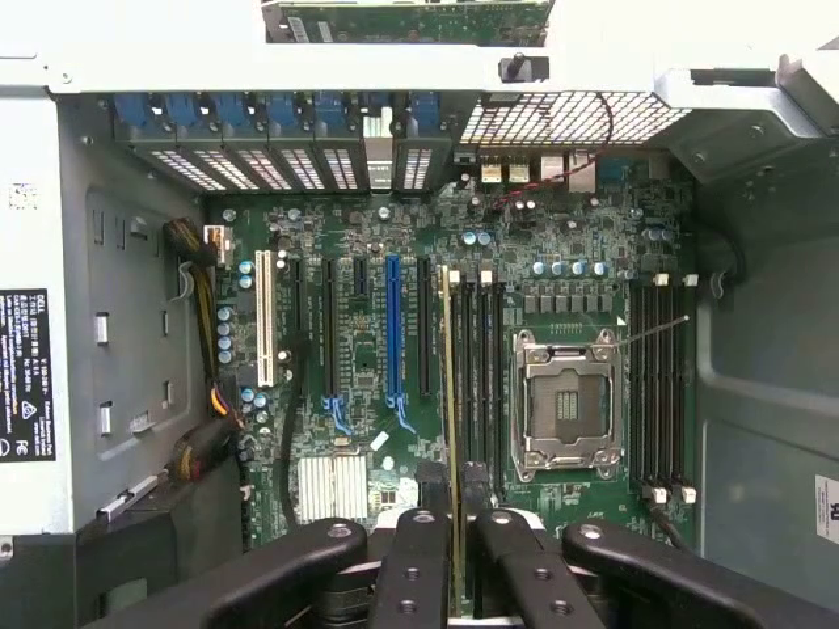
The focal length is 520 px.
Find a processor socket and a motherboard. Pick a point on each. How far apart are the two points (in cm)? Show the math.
Processor socket: pixel (566, 387), depth ~ 34.8 cm
Motherboard: pixel (517, 326), depth ~ 34.8 cm
Offset across the image ~ 5.3 cm
Depth offset = 34.8 - 34.8 = 0.0 cm
Straight-line distance = sqrt(offset across the image**2 + depth offset**2) = sqrt(5.3**2 + 0.0**2) = 5.3 cm
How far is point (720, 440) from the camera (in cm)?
33.4
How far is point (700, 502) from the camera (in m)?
0.353
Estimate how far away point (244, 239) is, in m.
0.338
